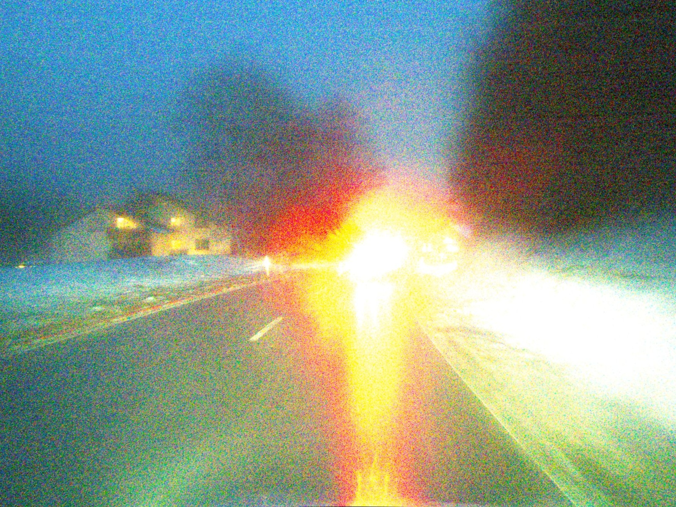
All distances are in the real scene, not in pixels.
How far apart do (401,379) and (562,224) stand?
46.2ft

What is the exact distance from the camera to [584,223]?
19173mm

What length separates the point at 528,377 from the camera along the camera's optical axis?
7860 mm

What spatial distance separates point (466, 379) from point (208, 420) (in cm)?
346

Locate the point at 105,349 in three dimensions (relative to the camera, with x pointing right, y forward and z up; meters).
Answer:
(-3.52, 10.43, -1.39)

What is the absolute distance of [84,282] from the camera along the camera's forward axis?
62.8 ft

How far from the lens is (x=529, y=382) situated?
24.5 feet

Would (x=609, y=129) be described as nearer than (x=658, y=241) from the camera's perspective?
No

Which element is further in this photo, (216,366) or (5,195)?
(5,195)

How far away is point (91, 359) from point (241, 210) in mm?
49476

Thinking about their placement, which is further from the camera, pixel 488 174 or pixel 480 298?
pixel 488 174

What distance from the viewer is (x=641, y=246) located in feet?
40.0

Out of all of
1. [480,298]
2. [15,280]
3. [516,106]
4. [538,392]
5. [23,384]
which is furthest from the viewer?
[516,106]

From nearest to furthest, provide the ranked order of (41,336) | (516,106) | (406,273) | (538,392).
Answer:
(538,392)
(41,336)
(516,106)
(406,273)

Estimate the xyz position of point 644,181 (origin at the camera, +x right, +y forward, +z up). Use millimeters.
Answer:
(6806, 15044, 1523)

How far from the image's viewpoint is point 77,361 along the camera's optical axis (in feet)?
30.5

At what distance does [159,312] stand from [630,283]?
33.8ft

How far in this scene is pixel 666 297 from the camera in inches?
377

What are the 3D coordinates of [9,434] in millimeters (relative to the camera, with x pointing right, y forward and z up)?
(-2712, 5697, -1426)

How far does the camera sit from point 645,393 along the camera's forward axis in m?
7.11

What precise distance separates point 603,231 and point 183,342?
10676 mm

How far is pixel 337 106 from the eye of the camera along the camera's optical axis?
63.9 metres

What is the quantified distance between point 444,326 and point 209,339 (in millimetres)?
5087
